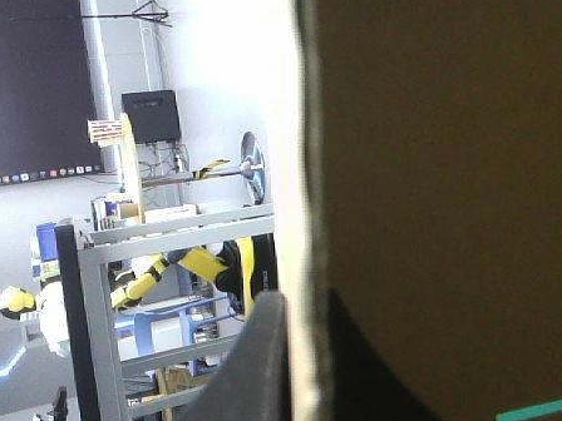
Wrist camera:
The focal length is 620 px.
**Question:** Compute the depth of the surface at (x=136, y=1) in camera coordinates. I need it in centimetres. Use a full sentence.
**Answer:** Seen from the camera, the surface at (x=136, y=1) lies at a depth of 617.3 cm.

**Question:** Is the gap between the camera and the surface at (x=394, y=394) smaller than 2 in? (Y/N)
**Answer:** N

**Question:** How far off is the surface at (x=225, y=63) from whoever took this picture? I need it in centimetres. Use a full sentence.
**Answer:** Measured from the camera, the surface at (x=225, y=63) is 533.0 cm away.

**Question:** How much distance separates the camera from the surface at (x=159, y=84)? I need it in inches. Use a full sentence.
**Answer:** The distance between the lens and the surface at (x=159, y=84) is 250.0 in.

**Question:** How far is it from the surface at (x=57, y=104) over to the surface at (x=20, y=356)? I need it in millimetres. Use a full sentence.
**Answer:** The direct distance between the surface at (x=57, y=104) and the surface at (x=20, y=356) works out to 2333 mm.

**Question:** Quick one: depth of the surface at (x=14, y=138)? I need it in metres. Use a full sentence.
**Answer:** The distance between the lens and the surface at (x=14, y=138) is 5.688 m.

